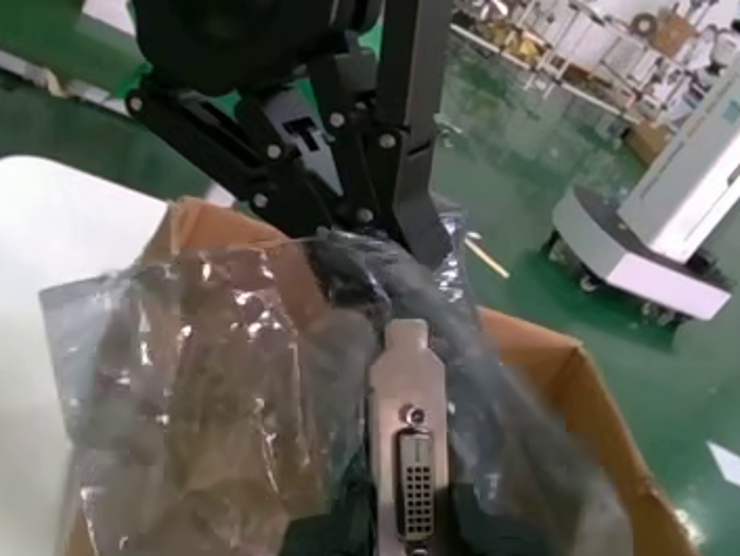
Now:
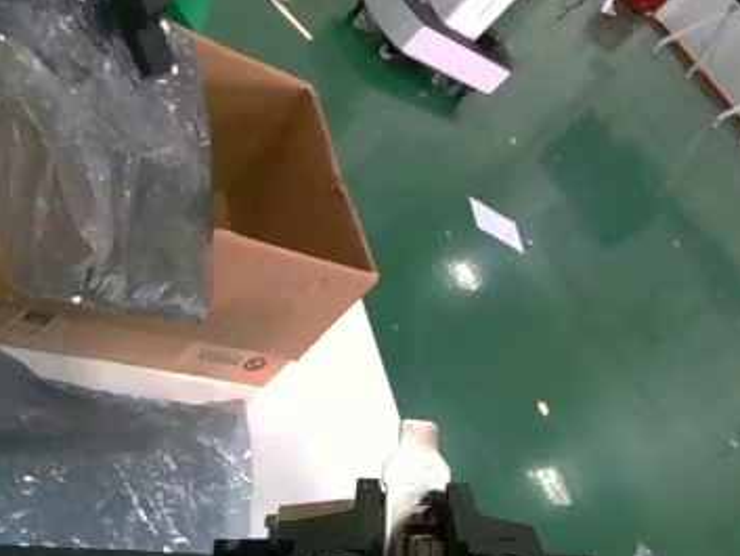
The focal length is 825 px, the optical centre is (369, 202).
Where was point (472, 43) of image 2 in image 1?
[682, 266]
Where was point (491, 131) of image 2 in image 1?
[716, 361]
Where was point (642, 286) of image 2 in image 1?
out of view
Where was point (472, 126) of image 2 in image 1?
[694, 358]
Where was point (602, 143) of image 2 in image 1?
out of view
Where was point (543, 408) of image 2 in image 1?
out of view
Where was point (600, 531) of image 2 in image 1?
out of view
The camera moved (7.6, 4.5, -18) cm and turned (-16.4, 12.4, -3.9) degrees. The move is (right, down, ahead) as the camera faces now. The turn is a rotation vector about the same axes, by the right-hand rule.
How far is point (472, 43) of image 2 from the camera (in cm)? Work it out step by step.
Same point in image 1: (682, 266)
Lens distortion: small
Without the rotation = (682, 266) rotated by (16.4, -12.4, 3.9) degrees = (496, 44)
Disparity in x = 496 - 472 = 24 px
Pixels from centre = 496 - 369 = 127 px
Depth = (focal length × move right - pixels from centre × move ahead) / disparity = (825 × 7.6 - 127 × (-18)) / 24 = (6270 - (-2286)) / 24 = 8556 / 24 = 356.5 cm
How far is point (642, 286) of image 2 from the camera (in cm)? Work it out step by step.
Same point in image 1: out of view, so can't triangulate
Depth ≈ 375.9 cm
